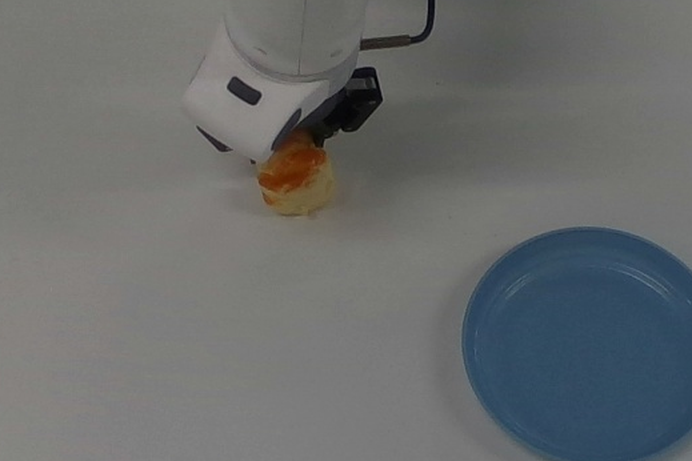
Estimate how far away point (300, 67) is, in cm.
73.0
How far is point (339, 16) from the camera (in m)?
0.675
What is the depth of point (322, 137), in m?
0.942
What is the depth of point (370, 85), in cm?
88.7
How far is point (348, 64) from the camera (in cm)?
75.4
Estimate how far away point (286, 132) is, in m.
0.756
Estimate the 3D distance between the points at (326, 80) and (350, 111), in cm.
17.5
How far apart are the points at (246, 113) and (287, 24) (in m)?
0.092
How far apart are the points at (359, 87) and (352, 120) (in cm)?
4.0
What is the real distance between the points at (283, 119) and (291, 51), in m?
0.055
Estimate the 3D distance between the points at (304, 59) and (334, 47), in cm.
2.0
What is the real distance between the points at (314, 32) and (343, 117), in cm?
24.5
